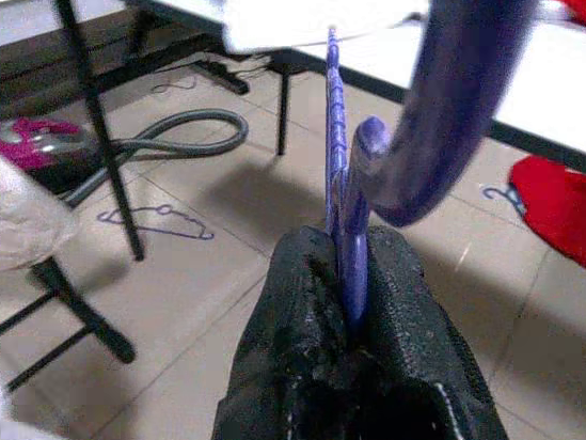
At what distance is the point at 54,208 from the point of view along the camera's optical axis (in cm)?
65.2

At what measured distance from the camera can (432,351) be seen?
5.9 cm

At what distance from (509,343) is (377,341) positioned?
102.0cm

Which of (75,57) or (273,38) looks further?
(75,57)

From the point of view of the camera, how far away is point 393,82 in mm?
360

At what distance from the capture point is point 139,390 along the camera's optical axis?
34.54 inches

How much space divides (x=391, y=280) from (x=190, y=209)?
119.9cm

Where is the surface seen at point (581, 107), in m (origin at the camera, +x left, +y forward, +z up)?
(-0.237, 0.347, 0.093)

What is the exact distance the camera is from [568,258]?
3.583ft

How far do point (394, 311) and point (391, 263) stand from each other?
0.01 meters

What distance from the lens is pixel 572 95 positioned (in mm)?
361

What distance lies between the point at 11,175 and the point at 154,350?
489 millimetres

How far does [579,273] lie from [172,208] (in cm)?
107.6

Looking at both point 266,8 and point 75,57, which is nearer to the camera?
point 266,8

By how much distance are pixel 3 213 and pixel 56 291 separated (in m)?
0.40

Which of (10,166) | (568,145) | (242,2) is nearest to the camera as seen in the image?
(568,145)

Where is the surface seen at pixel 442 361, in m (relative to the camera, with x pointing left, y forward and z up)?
(-0.020, 0.058, -0.019)

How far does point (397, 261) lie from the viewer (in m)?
0.07

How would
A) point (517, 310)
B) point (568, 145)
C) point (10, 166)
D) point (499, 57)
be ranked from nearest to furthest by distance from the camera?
point (499, 57)
point (568, 145)
point (10, 166)
point (517, 310)

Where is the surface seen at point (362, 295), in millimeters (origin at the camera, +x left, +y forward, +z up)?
(-11, 69, -12)

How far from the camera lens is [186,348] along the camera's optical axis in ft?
3.08

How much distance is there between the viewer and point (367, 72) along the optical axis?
1.217 ft
